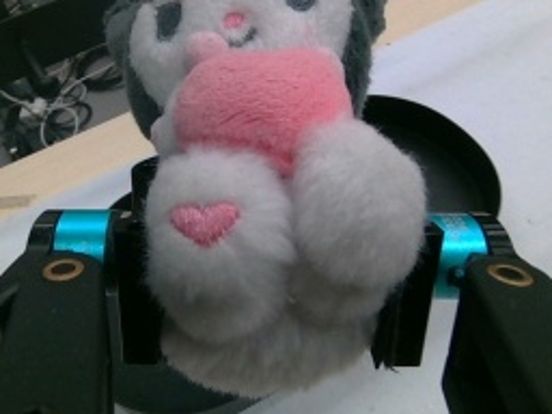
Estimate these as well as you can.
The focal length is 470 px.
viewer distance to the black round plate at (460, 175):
33.6 cm
